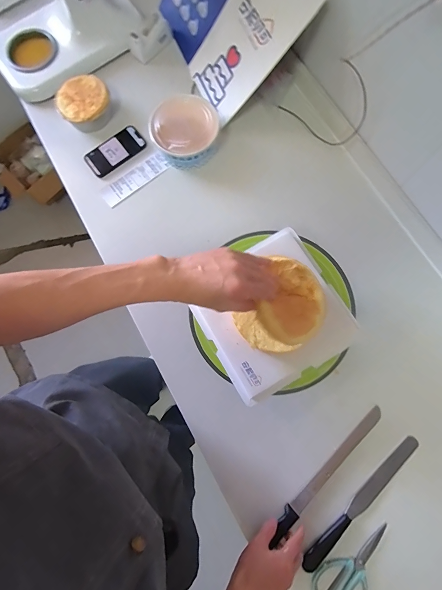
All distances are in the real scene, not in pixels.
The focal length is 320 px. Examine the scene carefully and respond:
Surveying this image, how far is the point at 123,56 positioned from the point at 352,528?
4.004ft

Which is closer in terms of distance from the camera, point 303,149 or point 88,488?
point 88,488

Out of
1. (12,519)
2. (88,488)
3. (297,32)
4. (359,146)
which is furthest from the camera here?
(359,146)

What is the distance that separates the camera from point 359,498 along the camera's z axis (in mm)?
607

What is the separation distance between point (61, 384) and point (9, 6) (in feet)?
3.560

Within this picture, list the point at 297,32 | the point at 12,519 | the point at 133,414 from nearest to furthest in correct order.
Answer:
the point at 12,519, the point at 133,414, the point at 297,32

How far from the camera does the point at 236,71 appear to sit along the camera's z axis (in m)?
0.742

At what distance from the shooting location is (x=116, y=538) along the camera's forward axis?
0.272 meters

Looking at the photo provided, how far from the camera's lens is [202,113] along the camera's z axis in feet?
2.305

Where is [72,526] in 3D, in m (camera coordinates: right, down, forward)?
(-0.120, 0.186, 0.254)

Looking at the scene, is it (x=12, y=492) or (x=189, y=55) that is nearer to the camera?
(x=12, y=492)

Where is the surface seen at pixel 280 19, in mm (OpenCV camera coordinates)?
(121, -564, 648)

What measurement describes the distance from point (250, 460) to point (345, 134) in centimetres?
75.0

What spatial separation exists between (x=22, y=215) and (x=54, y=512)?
5.465ft

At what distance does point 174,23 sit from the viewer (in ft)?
2.788

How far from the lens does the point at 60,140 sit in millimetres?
794

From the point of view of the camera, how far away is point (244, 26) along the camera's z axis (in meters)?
0.706

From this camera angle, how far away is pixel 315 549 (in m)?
0.587

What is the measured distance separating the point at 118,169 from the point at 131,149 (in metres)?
0.059

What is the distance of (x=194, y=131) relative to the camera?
71.5cm

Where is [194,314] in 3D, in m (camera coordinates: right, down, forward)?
(-0.047, 0.035, 0.565)

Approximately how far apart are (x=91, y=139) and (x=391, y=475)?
1005mm

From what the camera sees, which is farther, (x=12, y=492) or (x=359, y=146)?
(x=359, y=146)
